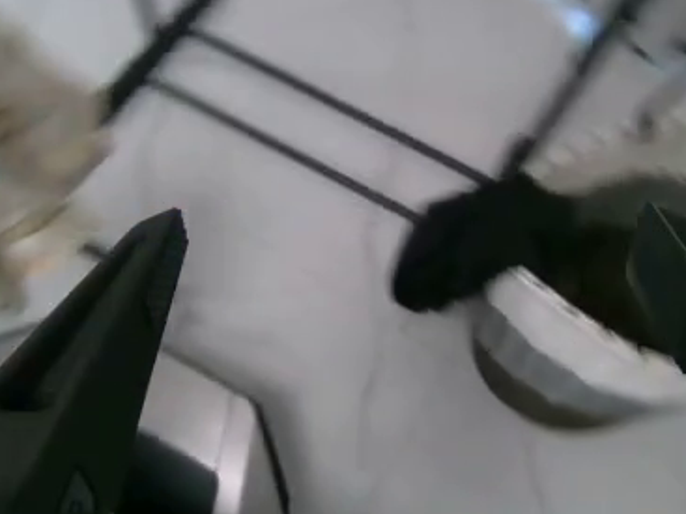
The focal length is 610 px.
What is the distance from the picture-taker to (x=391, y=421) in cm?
100.4

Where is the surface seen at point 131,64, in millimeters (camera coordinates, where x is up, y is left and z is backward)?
(366, 400, -1149)

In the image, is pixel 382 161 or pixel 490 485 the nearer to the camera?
pixel 490 485

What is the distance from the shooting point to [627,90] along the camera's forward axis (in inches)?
51.23

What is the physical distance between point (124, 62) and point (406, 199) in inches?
24.35

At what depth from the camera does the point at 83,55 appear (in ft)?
3.91

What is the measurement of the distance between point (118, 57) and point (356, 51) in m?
0.48

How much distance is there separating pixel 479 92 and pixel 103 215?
2.568ft

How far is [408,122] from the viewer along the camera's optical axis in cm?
121.5

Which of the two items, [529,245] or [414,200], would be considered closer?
[529,245]

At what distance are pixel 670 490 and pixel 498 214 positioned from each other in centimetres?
69.5

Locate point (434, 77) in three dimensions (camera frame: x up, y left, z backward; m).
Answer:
(0.379, -0.194, -1.260)

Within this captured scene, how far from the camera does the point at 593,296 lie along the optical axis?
1.07m

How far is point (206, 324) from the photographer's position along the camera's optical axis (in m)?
1.03

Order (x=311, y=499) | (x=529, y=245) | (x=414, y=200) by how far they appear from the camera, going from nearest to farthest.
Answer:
(x=529, y=245)
(x=311, y=499)
(x=414, y=200)

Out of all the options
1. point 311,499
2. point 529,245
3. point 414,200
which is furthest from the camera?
point 414,200

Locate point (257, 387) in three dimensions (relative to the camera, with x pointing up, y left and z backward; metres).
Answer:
(-0.214, 0.140, -1.003)

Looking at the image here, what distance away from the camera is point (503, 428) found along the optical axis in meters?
1.01

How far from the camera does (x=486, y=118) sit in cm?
123.8

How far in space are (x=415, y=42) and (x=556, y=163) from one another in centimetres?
70.7

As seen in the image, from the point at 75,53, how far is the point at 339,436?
0.89 m

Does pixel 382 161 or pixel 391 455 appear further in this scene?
pixel 382 161

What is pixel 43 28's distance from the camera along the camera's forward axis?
120.4 cm
